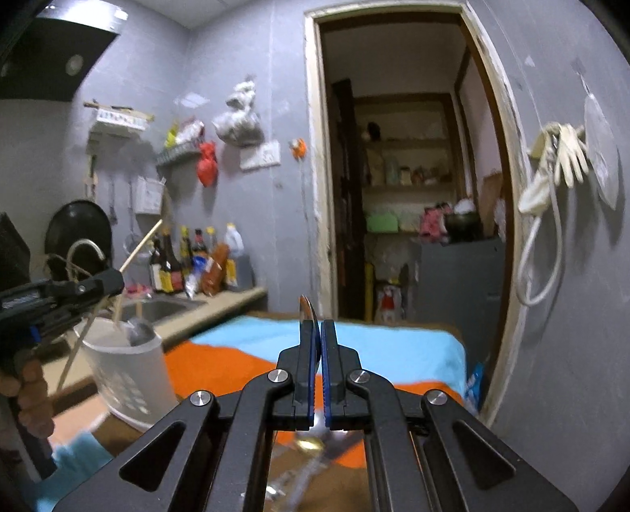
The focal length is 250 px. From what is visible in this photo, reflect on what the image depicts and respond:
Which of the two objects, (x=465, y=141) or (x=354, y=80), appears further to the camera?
(x=354, y=80)

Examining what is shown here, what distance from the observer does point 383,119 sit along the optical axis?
6.256ft

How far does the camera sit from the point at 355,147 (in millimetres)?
1609

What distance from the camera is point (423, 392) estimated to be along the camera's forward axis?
27.7 cm

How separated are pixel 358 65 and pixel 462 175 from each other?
1.287 m

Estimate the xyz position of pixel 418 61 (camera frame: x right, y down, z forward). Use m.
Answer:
(0.875, -1.652, 1.477)

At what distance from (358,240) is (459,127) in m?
1.296

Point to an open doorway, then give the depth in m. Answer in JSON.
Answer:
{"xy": [405, 194], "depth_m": 1.957}

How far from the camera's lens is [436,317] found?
1.077 meters

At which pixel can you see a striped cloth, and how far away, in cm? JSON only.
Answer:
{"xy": [397, 355], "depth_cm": 37.6}

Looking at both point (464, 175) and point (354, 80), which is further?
point (354, 80)

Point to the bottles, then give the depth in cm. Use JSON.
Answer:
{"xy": [185, 247], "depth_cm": 94.8}

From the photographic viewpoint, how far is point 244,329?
50.8cm

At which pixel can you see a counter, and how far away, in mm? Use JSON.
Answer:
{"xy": [220, 308], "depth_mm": 711}

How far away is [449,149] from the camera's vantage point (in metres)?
1.714

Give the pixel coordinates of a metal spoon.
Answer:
(306,310)

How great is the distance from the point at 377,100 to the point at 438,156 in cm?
71.8

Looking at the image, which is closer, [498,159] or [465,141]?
[498,159]

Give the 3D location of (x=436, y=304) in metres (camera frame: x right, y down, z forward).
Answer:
(0.581, 0.226, 1.071)

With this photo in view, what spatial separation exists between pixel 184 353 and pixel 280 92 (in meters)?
0.937

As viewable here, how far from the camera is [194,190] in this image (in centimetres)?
101.4

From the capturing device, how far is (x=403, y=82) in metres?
1.668
